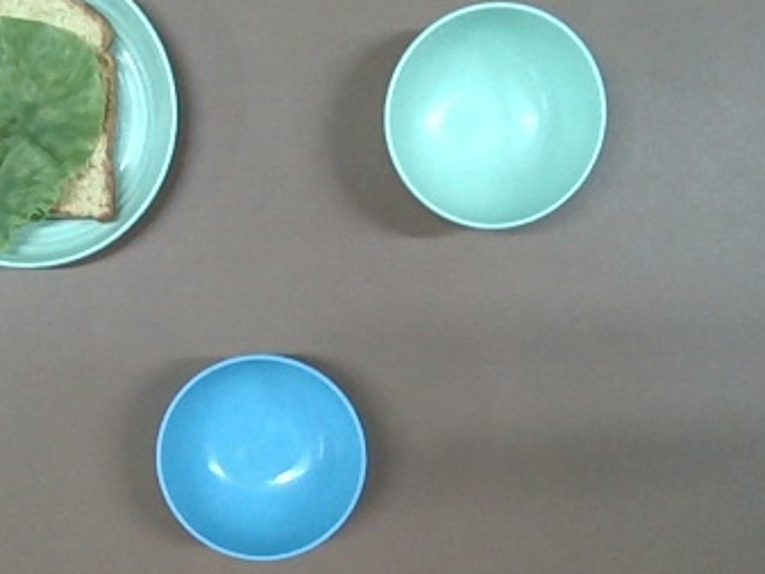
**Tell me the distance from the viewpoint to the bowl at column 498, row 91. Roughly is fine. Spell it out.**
Fifty-seven centimetres.

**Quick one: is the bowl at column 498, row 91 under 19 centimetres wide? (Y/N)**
Y.

